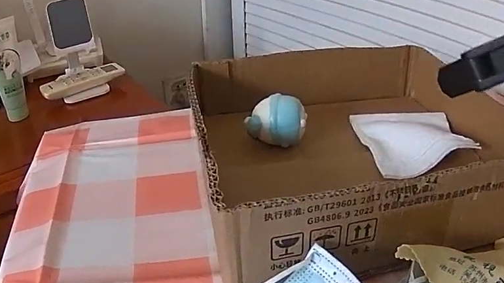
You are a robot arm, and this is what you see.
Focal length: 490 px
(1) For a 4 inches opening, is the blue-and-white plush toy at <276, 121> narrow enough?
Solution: yep
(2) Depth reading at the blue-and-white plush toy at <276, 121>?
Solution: about 16.2 inches
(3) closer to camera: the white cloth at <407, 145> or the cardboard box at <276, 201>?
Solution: the cardboard box
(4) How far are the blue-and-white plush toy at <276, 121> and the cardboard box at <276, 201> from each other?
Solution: about 6.2 inches
